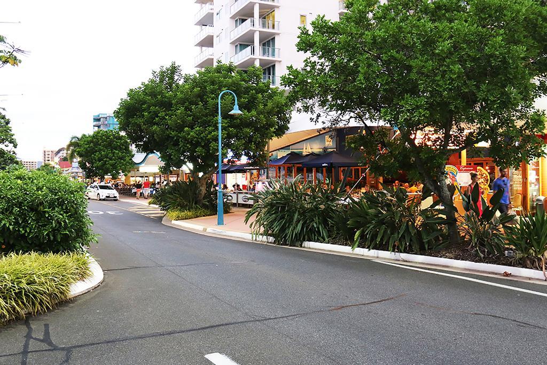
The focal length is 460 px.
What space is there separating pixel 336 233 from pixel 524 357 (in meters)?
7.98

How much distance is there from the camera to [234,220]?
19469 millimetres

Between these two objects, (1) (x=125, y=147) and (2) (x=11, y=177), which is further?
(1) (x=125, y=147)

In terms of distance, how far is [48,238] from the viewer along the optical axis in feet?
26.3

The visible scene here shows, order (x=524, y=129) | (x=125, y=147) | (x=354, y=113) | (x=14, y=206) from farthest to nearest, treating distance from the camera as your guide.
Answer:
1. (x=125, y=147)
2. (x=354, y=113)
3. (x=524, y=129)
4. (x=14, y=206)

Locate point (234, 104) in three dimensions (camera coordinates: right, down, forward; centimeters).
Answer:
(-178, -354, 2089)

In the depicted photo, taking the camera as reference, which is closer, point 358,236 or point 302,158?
point 358,236

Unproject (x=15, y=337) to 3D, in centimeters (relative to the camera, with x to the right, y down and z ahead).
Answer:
(-286, 172, 511)

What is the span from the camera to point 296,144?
1075 inches

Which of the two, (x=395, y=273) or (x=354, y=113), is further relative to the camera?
(x=354, y=113)

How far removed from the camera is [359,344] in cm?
482

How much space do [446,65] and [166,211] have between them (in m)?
17.4

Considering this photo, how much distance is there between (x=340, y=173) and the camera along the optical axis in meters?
25.7

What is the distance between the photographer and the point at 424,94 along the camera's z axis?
31.0 feet

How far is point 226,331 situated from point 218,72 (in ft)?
61.1

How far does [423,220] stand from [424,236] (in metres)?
0.41

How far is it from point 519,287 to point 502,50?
4189 millimetres

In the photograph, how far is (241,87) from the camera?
21578mm

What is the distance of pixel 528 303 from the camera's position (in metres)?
6.39

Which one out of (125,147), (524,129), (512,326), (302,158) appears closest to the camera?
(512,326)

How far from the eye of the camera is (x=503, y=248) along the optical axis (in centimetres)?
898

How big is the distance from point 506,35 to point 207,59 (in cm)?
4708

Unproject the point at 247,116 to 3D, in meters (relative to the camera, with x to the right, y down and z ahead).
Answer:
(-1.14, -2.92, 20.34)
